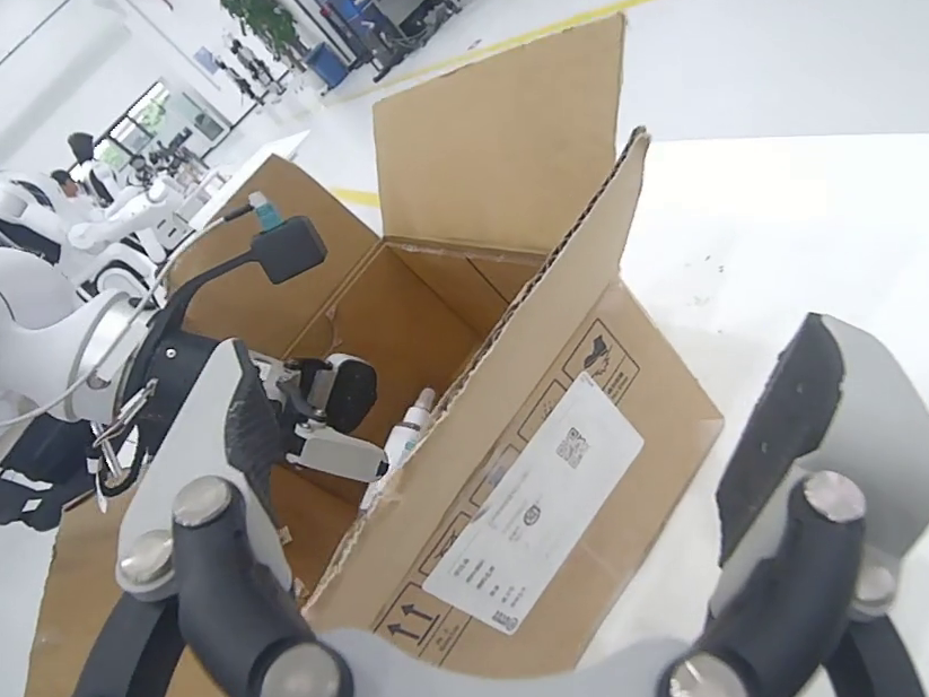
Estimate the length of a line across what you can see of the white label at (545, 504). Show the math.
True size ≈ 12.6 cm
Edge pixels: (466, 612), (617, 407)
Size in pixels = √((617 − 466)² + (612 − 407)²) = 255 px
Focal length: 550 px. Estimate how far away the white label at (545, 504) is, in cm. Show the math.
Distance from the camera = focal length × true size ÷ size in pixels = 550 × 12.6 ÷ 255 = 27.2 cm
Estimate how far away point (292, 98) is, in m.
6.400
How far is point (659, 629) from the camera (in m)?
0.311
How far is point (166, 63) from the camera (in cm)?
637.5
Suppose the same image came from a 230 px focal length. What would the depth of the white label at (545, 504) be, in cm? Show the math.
Distance from the camera = focal length × true size ÷ size in pixels = 230 × 12.6 ÷ 255 = 11.4 cm
